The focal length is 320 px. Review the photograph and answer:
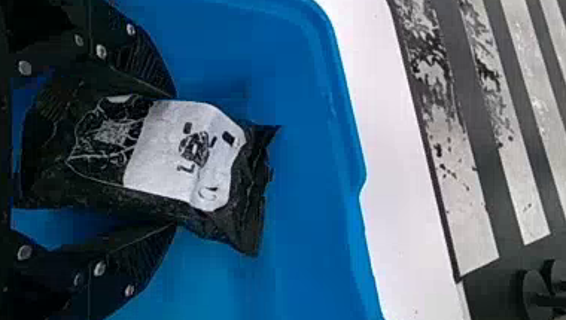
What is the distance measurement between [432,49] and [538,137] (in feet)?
4.242

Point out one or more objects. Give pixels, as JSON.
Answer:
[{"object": "black packet", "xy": [253, 206]}, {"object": "white label", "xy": [182, 154]}]

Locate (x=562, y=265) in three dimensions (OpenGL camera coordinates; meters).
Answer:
(1.873, -0.711, -2.151)

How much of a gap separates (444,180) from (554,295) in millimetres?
1003

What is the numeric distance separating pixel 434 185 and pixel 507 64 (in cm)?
151.2

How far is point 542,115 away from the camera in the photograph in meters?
2.593

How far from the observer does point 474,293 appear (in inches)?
63.11

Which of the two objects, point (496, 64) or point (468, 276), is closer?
point (468, 276)

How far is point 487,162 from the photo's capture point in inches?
76.78

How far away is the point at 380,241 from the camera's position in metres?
0.289

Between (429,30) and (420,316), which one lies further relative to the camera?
(429,30)

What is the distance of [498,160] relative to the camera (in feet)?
6.676

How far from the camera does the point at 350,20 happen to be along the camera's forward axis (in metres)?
0.348

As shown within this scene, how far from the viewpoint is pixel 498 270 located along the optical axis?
5.783 feet

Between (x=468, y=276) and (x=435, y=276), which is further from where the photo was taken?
(x=468, y=276)

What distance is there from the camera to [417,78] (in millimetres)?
1753

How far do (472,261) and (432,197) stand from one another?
1.618 m

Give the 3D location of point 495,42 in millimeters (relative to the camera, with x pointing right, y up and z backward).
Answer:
(1595, 887, -2405)
